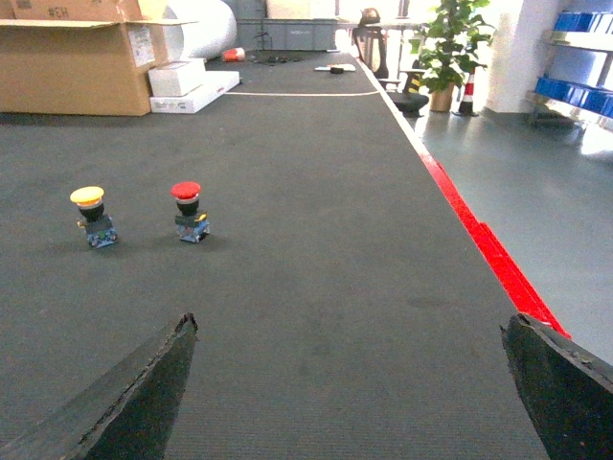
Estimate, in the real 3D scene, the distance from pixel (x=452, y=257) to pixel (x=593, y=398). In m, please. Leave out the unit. 0.468
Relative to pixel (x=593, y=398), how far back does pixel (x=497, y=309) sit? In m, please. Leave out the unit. 0.357
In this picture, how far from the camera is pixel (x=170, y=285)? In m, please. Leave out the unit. 0.459
